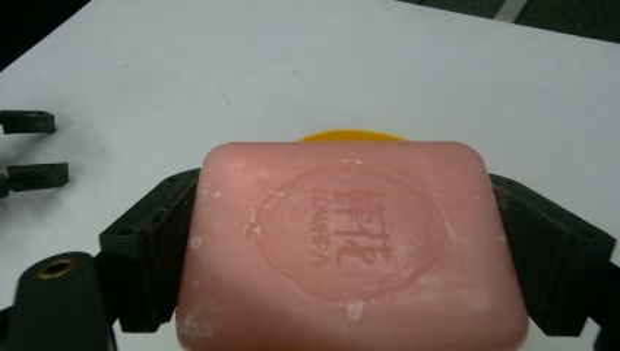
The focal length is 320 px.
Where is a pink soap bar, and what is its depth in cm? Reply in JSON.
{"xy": [347, 255], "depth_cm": 6.8}
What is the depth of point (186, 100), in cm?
31.5
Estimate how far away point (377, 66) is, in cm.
28.5
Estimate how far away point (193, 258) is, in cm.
7.0
